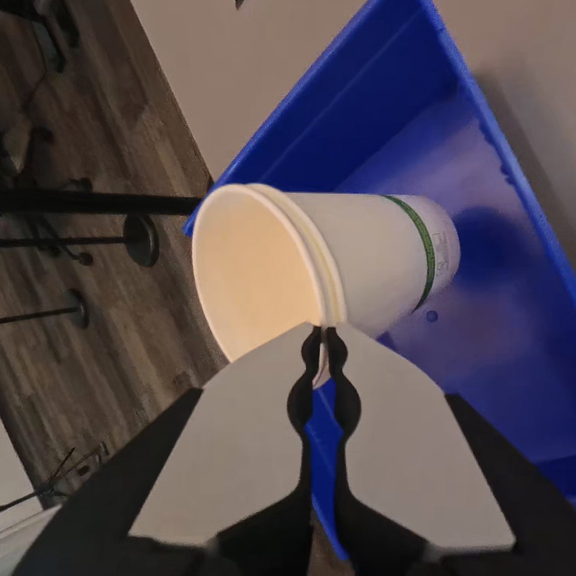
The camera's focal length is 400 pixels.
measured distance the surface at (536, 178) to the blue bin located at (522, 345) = 11 centimetres.
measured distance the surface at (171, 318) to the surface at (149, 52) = 102 centimetres.
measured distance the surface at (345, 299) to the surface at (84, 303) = 261 centimetres.
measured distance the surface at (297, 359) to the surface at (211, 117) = 39 centimetres.
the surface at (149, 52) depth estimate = 172 centimetres.
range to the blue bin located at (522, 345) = 26 centimetres.
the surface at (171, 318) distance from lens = 191 centimetres.
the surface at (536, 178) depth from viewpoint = 25 centimetres.
